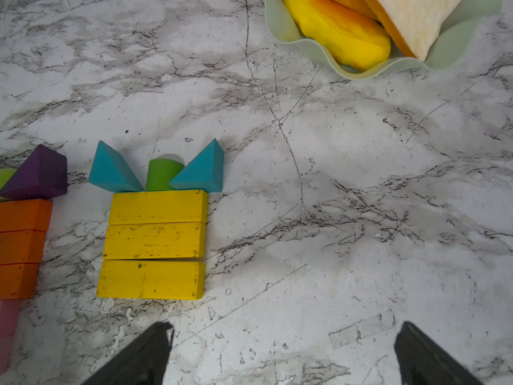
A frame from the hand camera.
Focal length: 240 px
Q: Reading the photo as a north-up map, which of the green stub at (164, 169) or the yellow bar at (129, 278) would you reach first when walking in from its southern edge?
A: the yellow bar
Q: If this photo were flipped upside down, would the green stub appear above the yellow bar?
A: no
